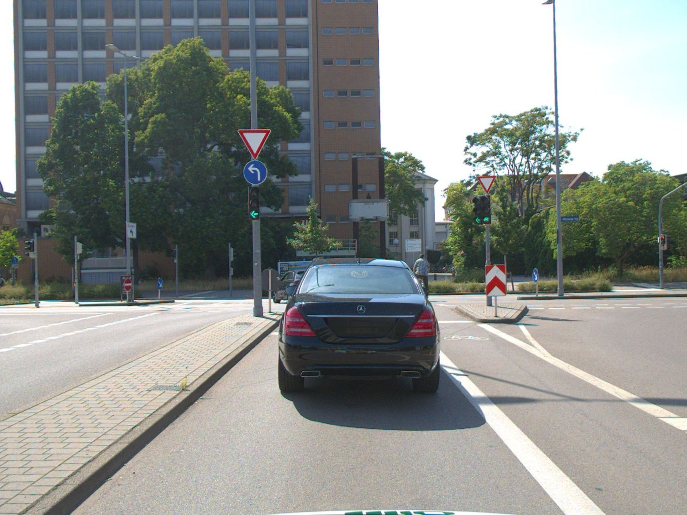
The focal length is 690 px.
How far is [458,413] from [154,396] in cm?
309

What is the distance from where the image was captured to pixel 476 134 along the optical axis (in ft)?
236

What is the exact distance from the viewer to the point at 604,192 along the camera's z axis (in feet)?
154

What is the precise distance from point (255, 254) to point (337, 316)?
57289 mm

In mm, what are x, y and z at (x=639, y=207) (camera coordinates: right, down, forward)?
(19542, -3116, 45269)

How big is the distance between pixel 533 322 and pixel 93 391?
38.6 ft

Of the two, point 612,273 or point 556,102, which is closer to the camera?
point 556,102

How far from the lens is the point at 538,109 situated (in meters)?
72.4

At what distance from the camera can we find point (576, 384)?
339 inches

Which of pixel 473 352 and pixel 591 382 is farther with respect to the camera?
pixel 473 352

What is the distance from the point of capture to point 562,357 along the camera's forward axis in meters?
10.9

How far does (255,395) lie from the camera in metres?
7.84

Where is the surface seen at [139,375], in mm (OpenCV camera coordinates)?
(-2469, 1361, 8471)

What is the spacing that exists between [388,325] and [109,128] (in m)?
61.0

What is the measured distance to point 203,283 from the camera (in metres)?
56.7

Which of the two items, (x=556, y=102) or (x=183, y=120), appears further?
(x=183, y=120)

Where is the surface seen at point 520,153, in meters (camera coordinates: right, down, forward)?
(17.83, -9.97, 69.29)

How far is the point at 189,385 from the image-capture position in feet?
25.2

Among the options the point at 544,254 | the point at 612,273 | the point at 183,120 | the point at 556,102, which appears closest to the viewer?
the point at 556,102

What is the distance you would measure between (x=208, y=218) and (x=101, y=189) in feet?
27.8

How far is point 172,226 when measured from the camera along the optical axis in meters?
54.2

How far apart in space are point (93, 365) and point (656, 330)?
37.3 feet

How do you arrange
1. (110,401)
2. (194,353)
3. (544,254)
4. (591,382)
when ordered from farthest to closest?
(544,254)
(194,353)
(591,382)
(110,401)
